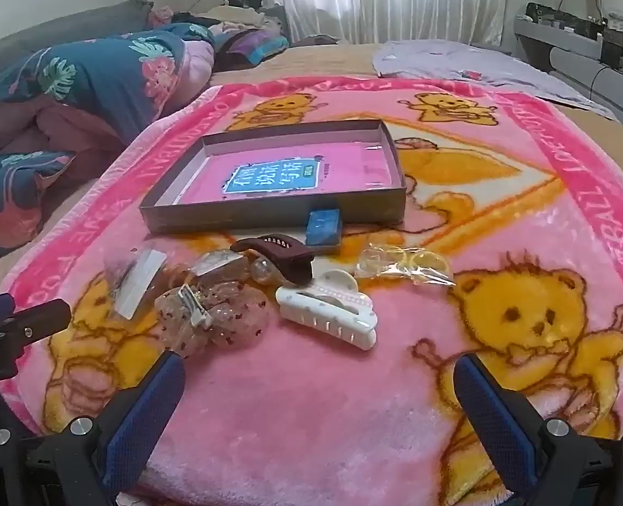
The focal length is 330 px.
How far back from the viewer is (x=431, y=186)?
389 mm

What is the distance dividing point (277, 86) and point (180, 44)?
0.301 meters

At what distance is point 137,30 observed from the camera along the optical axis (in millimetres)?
1520

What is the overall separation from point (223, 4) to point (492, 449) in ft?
10.018

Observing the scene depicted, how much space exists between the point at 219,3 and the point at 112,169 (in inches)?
99.68

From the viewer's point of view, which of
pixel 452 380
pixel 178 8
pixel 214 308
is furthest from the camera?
pixel 178 8

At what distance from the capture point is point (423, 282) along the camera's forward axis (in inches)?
10.35

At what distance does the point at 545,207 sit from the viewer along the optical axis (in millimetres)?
337

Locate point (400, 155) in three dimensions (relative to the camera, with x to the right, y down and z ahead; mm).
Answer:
(129, -144, 459)

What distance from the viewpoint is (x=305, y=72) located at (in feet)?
3.352

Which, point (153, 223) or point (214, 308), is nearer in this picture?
point (214, 308)

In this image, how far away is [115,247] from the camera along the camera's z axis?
372mm

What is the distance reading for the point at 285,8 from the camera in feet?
7.321

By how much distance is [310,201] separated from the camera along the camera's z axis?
32.9 cm

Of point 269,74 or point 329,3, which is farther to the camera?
point 329,3

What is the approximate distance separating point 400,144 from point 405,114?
148 mm

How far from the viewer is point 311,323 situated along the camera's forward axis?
23.6cm

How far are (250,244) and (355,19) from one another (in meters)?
2.796

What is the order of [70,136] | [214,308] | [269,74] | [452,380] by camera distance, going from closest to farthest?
[452,380]
[214,308]
[70,136]
[269,74]

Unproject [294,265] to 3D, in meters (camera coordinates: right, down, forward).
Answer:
(-0.012, 0.009, 0.242)

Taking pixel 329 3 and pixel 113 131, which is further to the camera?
pixel 329 3

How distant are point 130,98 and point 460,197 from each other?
0.665 meters

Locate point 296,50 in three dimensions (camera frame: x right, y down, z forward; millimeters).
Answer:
(-82, -1077, 1526)
